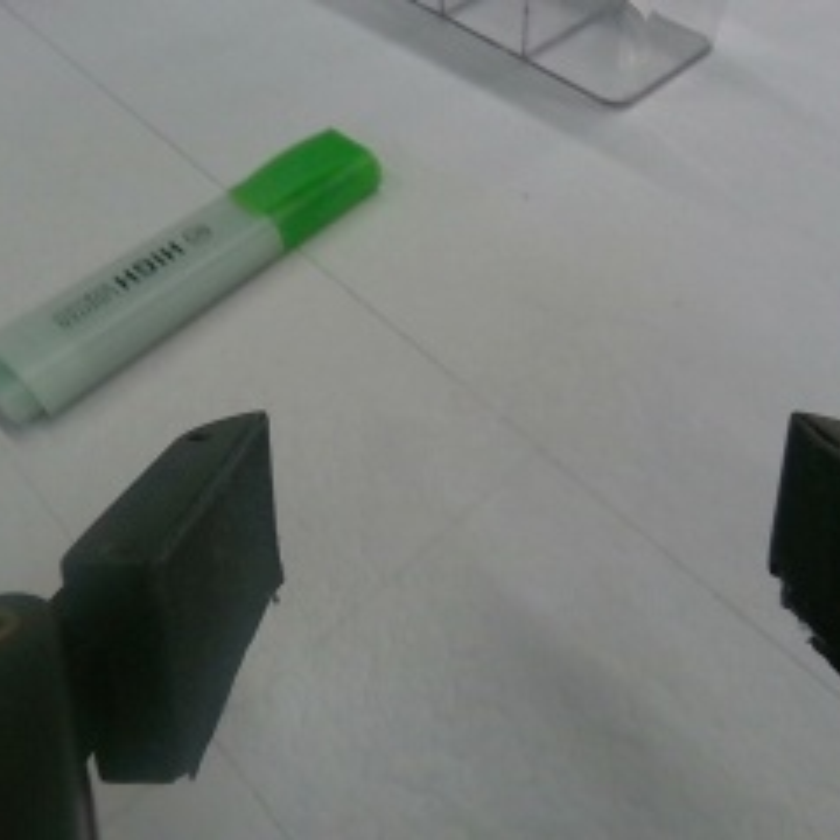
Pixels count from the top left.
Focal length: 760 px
Does the green cap at [313, 187] stretch wider than 50 mm?
A: Yes B: No
=> B: No
What's the camera's distance to the green cap at [313, 187]?
A: 214 mm B: 307 mm
=> A: 214 mm
